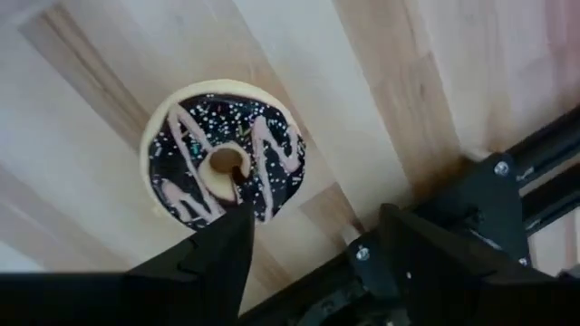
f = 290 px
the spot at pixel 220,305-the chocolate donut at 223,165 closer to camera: the spot at pixel 220,305
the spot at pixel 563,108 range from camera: 0.222 m
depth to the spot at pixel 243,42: 0.154 m
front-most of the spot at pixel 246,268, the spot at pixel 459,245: the spot at pixel 459,245
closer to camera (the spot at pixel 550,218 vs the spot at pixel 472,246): the spot at pixel 472,246
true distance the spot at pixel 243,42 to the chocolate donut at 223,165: 0.065 m
